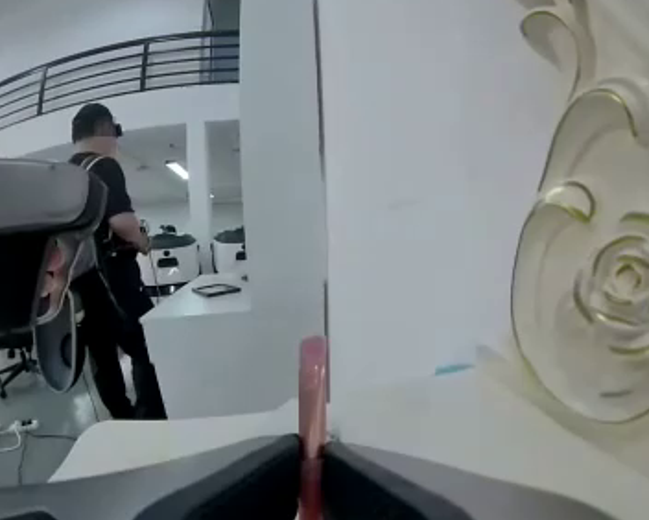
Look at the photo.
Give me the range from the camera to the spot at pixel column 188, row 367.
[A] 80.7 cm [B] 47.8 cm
A
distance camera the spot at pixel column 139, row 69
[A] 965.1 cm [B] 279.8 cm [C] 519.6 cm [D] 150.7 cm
B
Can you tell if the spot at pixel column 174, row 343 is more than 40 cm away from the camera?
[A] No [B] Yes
B
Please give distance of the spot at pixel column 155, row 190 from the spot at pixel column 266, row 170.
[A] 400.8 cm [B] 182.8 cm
A
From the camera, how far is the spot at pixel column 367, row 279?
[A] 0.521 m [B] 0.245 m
A
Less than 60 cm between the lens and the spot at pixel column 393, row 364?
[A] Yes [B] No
A
